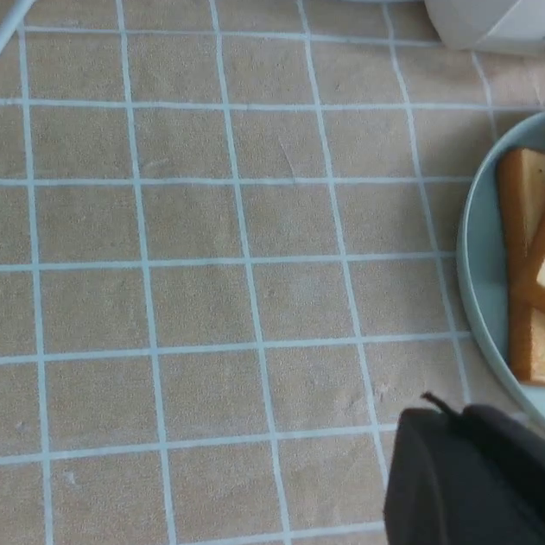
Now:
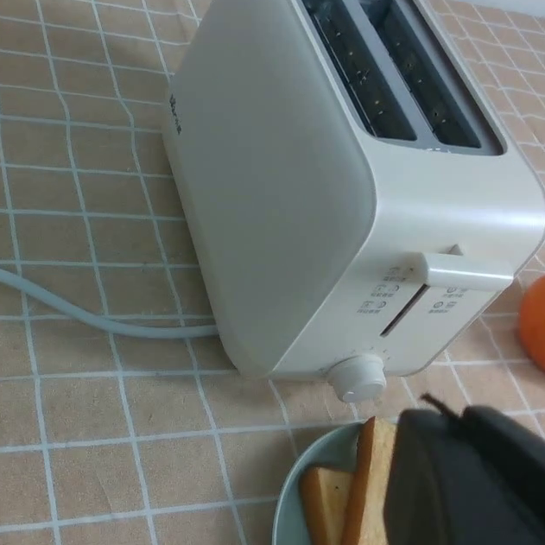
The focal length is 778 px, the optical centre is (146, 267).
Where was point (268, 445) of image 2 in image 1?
[464, 125]
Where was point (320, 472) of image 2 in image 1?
[524, 153]
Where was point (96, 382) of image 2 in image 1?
[281, 44]
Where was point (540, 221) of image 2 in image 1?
out of view
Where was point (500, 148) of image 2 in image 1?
out of view
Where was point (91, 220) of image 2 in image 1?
out of view
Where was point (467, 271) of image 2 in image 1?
out of view
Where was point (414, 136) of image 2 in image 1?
out of view
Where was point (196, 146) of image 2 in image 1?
out of view
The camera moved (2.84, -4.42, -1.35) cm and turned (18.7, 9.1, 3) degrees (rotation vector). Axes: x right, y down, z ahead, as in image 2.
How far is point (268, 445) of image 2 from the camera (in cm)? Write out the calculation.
Same point in image 1: (464, 125)
Lens distortion: small
Corrected for the turn = (464, 125) rotated by (-18.7, -9.1, -3) degrees = (324, 370)
Parallax in y = 370 − 445 = -75 px
Pixels from centre = 370 − 267 = 103 px
Depth = (focal length × move down − pixels from centre × move ahead) ÷ parallax = (778 × (-4.42) − 103 × (-1.35)) ÷ (-75) = (-3438.76 − (-139.05)) ÷ (-75) = -3299.71 ÷ (-75) = 44.0 cm
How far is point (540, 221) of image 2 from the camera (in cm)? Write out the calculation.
Same point in image 1: out of view, so can't triangulate
Depth ≈ 36.9 cm
